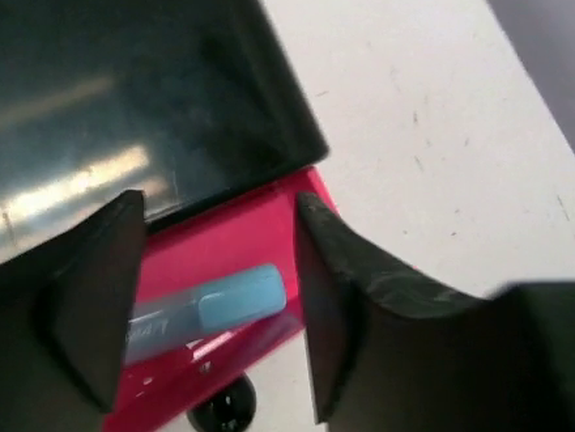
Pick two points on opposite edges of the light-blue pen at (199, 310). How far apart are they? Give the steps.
Actual size ≈ 2.2 cm
Edge pixels: (192, 287), (208, 335)
Size in the image = √((208 − 192)² + (335 − 287)²) = 51 px
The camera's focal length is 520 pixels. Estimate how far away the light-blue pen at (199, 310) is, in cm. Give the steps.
Distance = focal length × actual size ÷ size in the image = 520 × 2.2 ÷ 51 = 22.4 cm
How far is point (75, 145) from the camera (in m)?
0.191
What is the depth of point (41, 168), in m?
0.185
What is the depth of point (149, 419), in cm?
19.6
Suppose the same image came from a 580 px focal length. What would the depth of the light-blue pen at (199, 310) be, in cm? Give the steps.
Distance = focal length × actual size ÷ size in the image = 580 × 2.2 ÷ 51 = 25.0 cm
